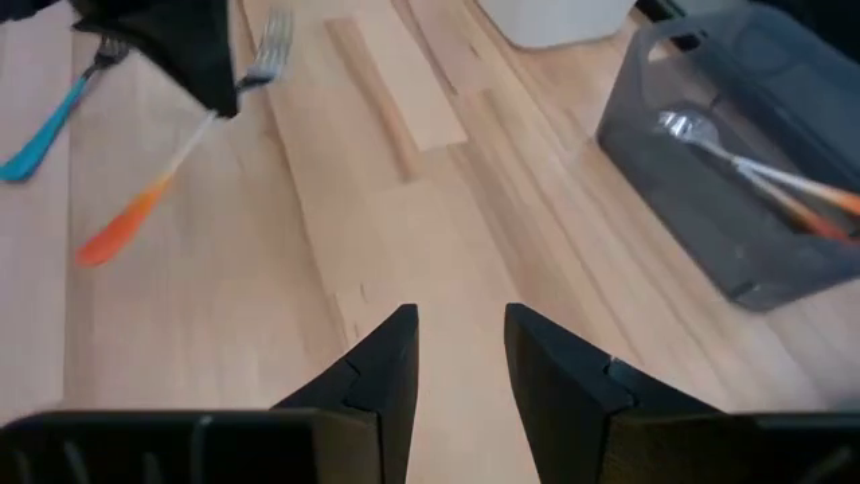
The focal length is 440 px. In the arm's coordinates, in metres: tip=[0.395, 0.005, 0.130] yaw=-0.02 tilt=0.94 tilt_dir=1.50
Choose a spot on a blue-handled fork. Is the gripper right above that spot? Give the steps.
Blue-handled fork: pixel (43, 139)
Going straight down, the gripper lands at: (427, 427)
Error right in the image ≈ -0.267 m
Error up in the image ≈ 0.178 m
Image right, in the arm's axes = (cos(yaw), sin(yaw)) = (cos(-0.02), sin(-0.02)) = (1.000, -0.020)
Image up, in the arm's axes = (-sin(yaw), cos(yaw)) = (0.020, 1.000)
Move = error right · image right + error up · image up = -0.267 · (1.000, -0.020) + 0.178 · (0.020, 1.000) = (-0.263, 0.183) m
Target = tip + move = (0.395, 0.005) + (-0.263, 0.183) = (0.132, 0.188) m
Length of the move = √((-0.263)² + 0.183²) = 0.320 m
Lined up (within 0.02 m)? 0.320 ≥ 0.02, so no
